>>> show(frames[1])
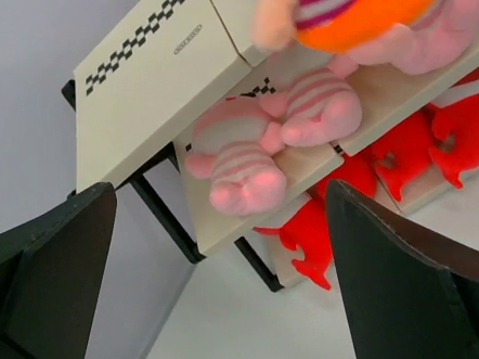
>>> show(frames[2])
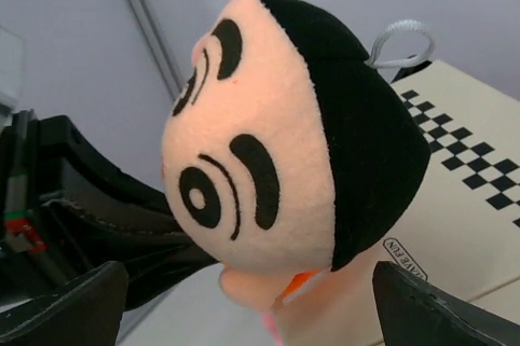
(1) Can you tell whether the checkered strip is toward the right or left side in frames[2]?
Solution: Right.
